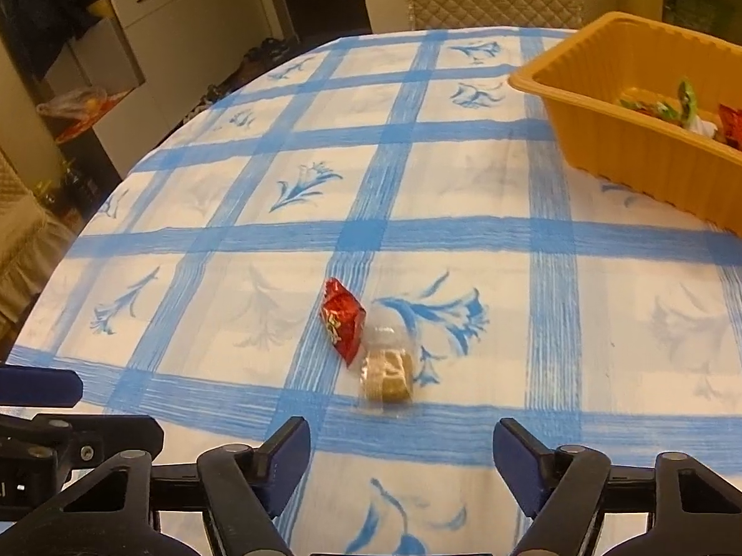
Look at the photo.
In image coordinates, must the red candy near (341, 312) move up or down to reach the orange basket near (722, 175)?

up

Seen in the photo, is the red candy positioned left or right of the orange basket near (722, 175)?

left

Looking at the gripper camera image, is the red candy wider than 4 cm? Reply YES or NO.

NO

